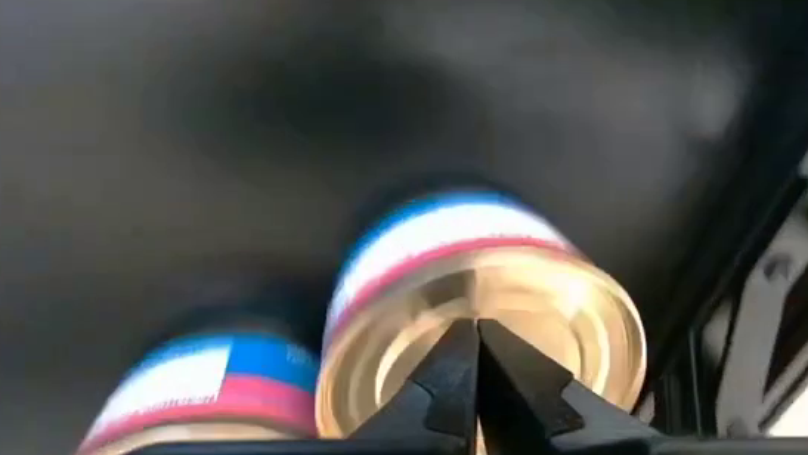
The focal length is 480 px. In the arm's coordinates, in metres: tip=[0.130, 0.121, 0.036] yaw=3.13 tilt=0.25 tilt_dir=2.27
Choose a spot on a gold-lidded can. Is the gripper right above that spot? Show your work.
Gold-lidded can: pixel (545, 308)
Spot straight below the gripper: (442, 237)
Offset right in the image ≈ 0.019 m
Offset up in the image ≈ 0.001 m
Image right, in the arm's axes = (cos(yaw), sin(yaw)) = (cos(3.13), sin(3.13)) = (-1.000, 0.012)
Image up, in the arm's axes = (-sin(yaw), cos(yaw)) = (-0.012, -1.000)
Move = offset right × image right + offset up × image up = 0.019 × (-1.000, 0.012) + 0.001 × (-0.012, -1.000) = (-0.019, -0.001) m
Goal = tip + move = (0.130, 0.121) + (-0.019, -0.001) = (0.111, 0.120) m
Length of the move = √((-0.019)² + (-0.001)²) = 0.019 m
Lined up (within 0.02 m)? 0.019 < 0.02, so yes
